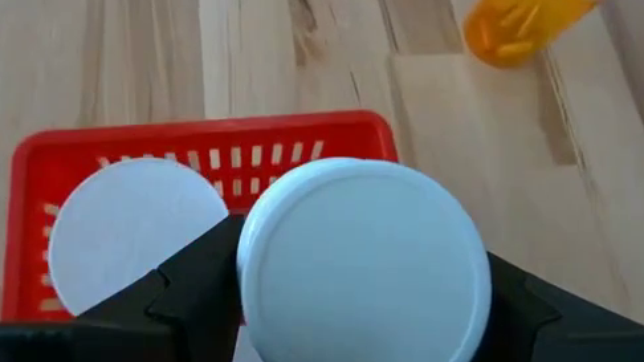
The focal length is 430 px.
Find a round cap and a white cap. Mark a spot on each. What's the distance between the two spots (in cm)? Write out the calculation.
Round cap: pixel (146, 206), depth ~ 11.0 cm
White cap: pixel (366, 285), depth ~ 6.3 cm
Gap across the image ~ 4.9 cm
Depth gap = 11.0 - 6.3 = 4.7 cm
Total distance = sqrt(gap across the image**2 + depth gap**2) = sqrt(4.9**2 + 4.7**2) = 6.8 cm
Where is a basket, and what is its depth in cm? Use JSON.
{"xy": [243, 150], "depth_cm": 13.3}
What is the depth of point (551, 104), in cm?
21.8
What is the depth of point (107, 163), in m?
0.130
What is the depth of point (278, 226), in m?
0.064
